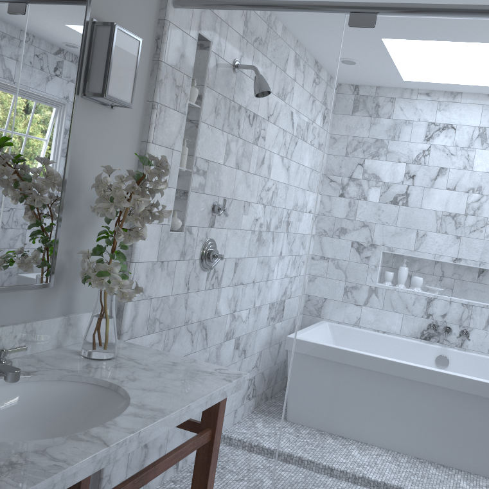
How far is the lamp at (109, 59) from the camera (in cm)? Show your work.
Edge pixels: (117, 24), (106, 105)
Actual span ~ 28.7 cm
Apparent span = sqrt((117 - 106)**2 + (105 - 24)**2) = 82 px
Focal length ~ 570 px
Depth = focal length * actual span / apparent span = 570 * 28.7 / 82 = 199.5 cm
